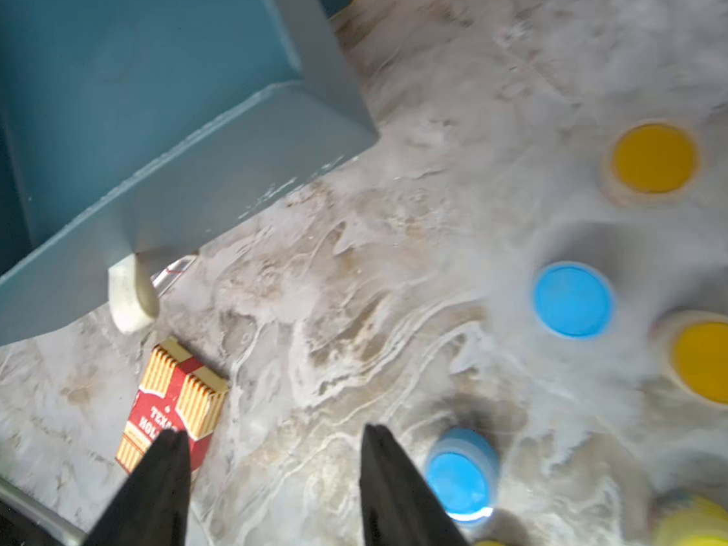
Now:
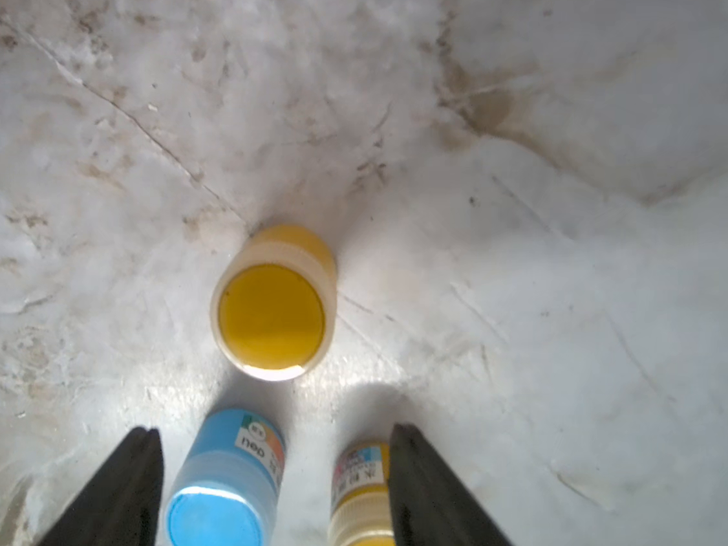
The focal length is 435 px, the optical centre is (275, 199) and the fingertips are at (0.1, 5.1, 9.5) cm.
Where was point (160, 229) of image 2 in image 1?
[540, 135]
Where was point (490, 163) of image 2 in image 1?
out of view
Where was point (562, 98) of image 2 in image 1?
out of view
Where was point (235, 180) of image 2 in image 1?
[607, 109]
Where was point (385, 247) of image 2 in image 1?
out of view
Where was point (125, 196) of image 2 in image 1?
[519, 113]
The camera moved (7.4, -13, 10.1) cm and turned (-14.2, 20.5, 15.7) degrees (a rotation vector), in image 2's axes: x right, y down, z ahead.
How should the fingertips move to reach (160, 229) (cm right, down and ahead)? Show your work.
Match in image 1: (540, 135)
Lens distortion: small
Corrected for the turn = (540, 135) rotated by (14.2, -20.5, -15.7) degrees = (333, -13)
Parallax in y = -13 - 229 = -242 px
Pixels from centre = -13 - 199 = -212 px
Depth = (focal length * move down - pixels from centre * move ahead) / parallax = (435 * (-13) - (-212) * 10.1) / (-242) = (-5655 - (-2141.2)) / (-242) = -3513.8 / (-242) = 14.5 cm
Right of the camera = (x - centre x) * depth / focal length = (160 - 275) * 14.5 / 435 = -3.8 cm
Down from the camera = (y - centre y) * depth / focal length = (229 - 199) * 14.5 / 435 = 1.0 cm
Offset = (right, down, depth) - fingertips = (-3.8, 1.0, 14.5) - (0.1, 5.1, 9.5) = (-3.9, -4.1, 5.0) cm
Would closing now pinch that exact spot? no
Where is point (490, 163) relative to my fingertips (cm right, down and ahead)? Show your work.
Match in image 1: out of view, so can't triangulate
Estimated depth ≈ 13.0 cm
Right of the camera = (x - centre x) * depth / focal length = (490 - 275) * 13.0 / 435 = 6.4 cm
Down from the camera = (y - centre y) * depth / focal length = (163 - 199) * 13.0 / 435 = -1.1 cm
Offset = (right, down, depth) - fingertips = (6.4, -1.1, 13.0) - (0.1, 5.1, 9.5) = (6.3, -6.2, 3.5) cm
Would closing now pinch that exact spot? no
